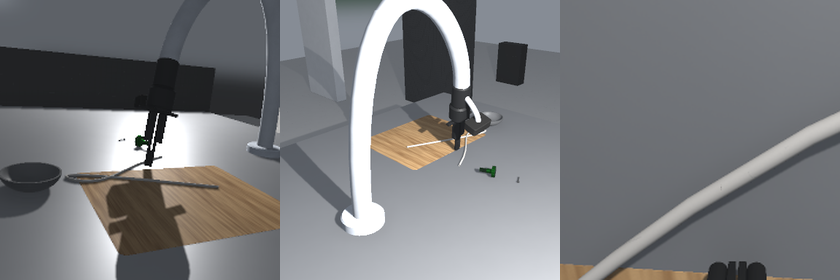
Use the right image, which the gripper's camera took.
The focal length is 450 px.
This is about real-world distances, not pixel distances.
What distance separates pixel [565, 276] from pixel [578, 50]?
78 millimeters
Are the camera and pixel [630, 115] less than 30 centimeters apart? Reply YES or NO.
YES
